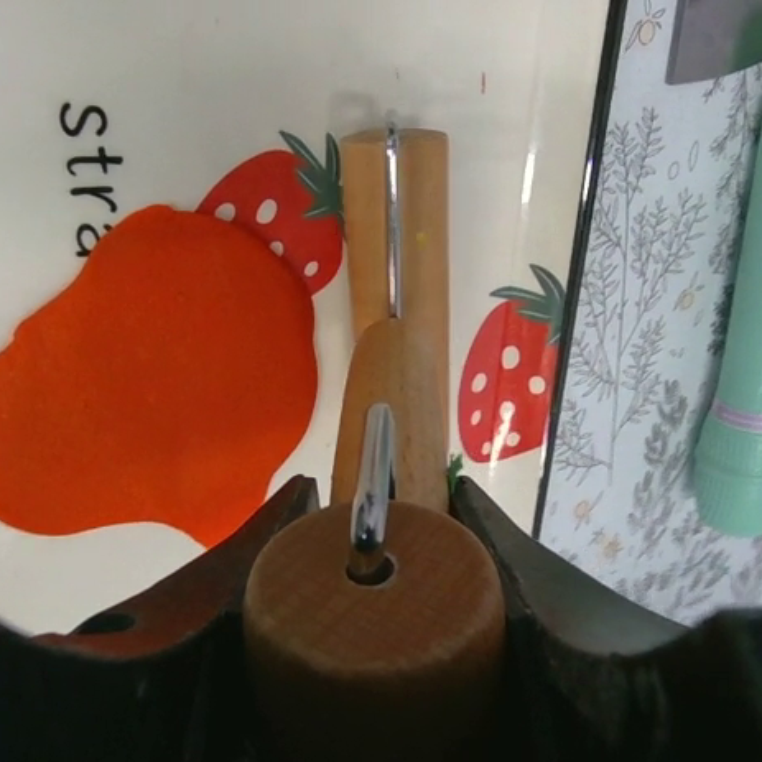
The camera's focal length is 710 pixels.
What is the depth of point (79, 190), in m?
0.182
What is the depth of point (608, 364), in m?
0.310
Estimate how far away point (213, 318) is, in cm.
21.3
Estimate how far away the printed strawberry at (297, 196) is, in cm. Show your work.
True size ≈ 3.6 cm
Edges: (266, 240), (337, 143)
Apparent size = √((337 - 266)² + (240 - 143)²) = 120 px
Distance = focal length × true size / apparent size = 710 × 3.6 / 120 = 21.3 cm
